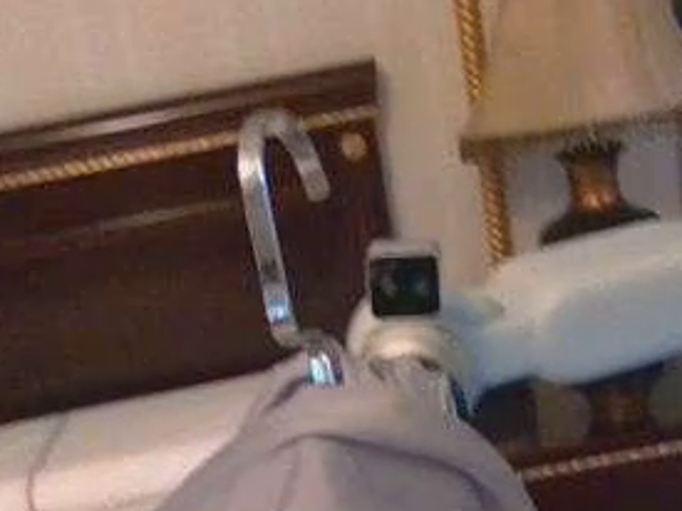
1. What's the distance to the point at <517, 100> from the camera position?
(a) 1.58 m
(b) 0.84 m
a
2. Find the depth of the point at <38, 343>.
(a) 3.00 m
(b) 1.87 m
b
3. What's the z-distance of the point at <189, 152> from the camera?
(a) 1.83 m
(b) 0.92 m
a
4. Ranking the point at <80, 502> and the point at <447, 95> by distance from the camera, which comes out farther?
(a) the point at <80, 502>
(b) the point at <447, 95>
b
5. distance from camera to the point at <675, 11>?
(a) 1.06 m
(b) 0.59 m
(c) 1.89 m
c
